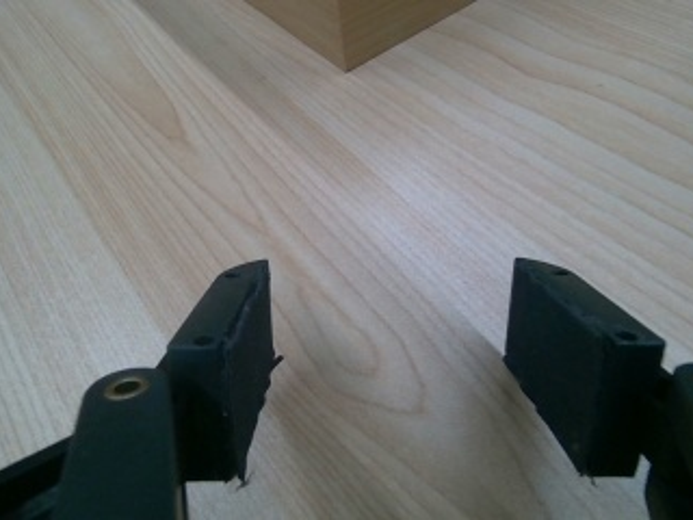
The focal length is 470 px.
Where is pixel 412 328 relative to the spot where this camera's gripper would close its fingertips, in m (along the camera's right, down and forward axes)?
(0.007, 0.010, 0.005)

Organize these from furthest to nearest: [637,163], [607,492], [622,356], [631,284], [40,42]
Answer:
[40,42] > [637,163] > [631,284] > [607,492] > [622,356]

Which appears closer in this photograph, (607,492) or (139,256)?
(607,492)

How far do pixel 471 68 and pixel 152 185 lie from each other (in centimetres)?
11.7

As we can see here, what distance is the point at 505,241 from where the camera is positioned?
128 mm

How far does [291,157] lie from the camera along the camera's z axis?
0.500 feet

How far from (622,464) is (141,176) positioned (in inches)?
5.86

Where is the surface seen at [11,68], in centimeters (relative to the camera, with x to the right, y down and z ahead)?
(-13.9, -8.0, 19.5)

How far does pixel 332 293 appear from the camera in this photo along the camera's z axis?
124mm

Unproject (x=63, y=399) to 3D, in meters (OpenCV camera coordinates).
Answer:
(-0.069, 0.034, 0.116)

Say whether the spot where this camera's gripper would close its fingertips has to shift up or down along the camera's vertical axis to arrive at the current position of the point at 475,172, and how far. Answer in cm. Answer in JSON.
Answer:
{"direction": "up", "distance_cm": 3.3}

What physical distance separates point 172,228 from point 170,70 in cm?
8.0

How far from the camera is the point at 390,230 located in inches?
5.24

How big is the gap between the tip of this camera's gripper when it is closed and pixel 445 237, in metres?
0.028

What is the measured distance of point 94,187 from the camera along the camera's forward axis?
0.154m

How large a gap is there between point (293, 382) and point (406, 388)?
0.087ft

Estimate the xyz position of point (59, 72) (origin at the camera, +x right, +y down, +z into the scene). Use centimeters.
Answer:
(-11.6, -7.6, 19.0)

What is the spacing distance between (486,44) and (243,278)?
14.0cm

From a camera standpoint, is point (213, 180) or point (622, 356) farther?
point (213, 180)

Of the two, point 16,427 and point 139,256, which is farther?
point 139,256

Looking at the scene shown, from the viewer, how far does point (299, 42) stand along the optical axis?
18.6cm

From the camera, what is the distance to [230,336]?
0.070 meters

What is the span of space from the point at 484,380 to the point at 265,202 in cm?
8.0

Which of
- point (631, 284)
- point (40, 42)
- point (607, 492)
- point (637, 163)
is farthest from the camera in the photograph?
point (40, 42)

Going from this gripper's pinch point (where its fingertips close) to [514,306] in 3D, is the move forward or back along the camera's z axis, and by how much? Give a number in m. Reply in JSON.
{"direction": "back", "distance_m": 0.022}

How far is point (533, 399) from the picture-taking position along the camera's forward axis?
0.327 feet

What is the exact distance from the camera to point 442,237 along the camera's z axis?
0.130 metres
